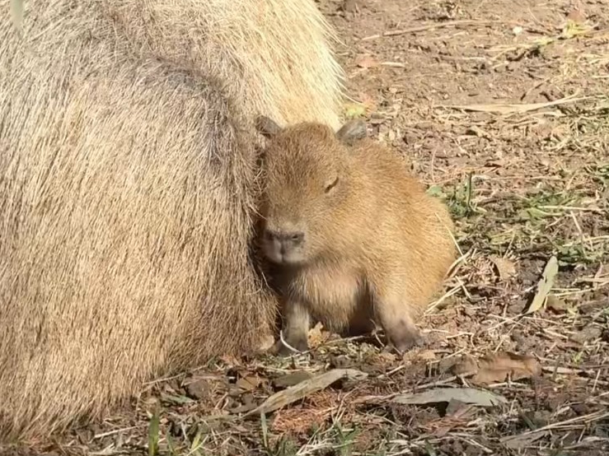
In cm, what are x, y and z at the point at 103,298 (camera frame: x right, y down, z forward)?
(-49, 17, 276)

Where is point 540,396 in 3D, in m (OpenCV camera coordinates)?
(0.56, 0.40, 2.70)

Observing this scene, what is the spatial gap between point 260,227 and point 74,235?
50cm

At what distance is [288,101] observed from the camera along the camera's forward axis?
3.28 metres

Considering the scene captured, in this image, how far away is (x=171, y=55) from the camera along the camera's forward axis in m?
3.03

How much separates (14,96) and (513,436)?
1446 mm

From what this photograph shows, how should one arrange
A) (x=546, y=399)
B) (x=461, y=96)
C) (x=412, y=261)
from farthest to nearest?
(x=461, y=96), (x=412, y=261), (x=546, y=399)

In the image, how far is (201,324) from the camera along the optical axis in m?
2.95

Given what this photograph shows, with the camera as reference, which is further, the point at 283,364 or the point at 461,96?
the point at 461,96

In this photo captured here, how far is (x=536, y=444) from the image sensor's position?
8.26ft

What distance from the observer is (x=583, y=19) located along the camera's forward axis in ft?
16.0

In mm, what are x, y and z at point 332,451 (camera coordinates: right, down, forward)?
(64, 512, 2587)

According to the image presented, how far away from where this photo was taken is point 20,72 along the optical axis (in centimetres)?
282

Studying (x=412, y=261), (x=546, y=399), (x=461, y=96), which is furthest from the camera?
(x=461, y=96)

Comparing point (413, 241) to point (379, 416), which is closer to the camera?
point (379, 416)

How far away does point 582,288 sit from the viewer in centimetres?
320

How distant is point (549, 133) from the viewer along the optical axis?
13.5 ft

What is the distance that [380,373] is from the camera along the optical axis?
2898mm

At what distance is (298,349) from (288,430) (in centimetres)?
37

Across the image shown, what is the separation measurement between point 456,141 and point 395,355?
138 cm

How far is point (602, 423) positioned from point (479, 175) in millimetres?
1474

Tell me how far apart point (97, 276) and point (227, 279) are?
0.36 metres

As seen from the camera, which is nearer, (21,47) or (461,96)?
(21,47)
